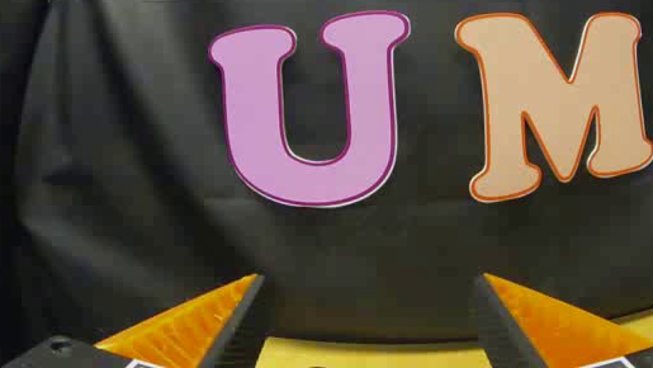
Query: Which is closer to where the photo was taken from, the point at (143, 336) or the point at (216, 109)?
Result: the point at (143, 336)
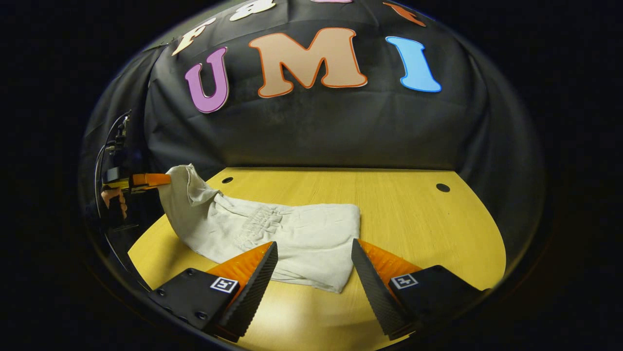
Query: Which is closer to where the photo was taken from, the desk at (413, 214) or the point at (235, 276)?
Result: the point at (235, 276)
